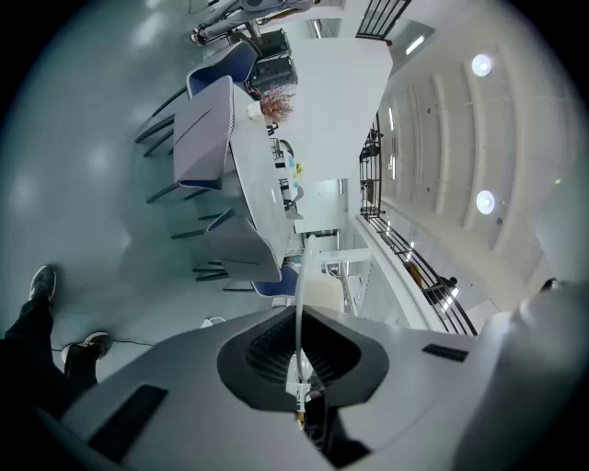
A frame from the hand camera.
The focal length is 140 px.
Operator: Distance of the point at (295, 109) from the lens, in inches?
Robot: The z-distance from the camera to the point at (295, 109) is 102.2 inches.
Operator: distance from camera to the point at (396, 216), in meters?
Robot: The distance between the lens and the point at (396, 216) is 6.508 meters.
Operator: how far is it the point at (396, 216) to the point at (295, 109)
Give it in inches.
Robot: In the real scene, the point at (396, 216) and the point at (295, 109) are separated by 273.2 inches, point to point.
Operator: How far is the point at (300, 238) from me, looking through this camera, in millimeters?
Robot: The point at (300, 238) is at a depth of 7549 millimeters.
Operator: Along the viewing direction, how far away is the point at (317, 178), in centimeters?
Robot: Seen from the camera, the point at (317, 178) lies at a depth of 344.7 centimeters.
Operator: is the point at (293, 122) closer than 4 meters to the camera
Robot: Yes
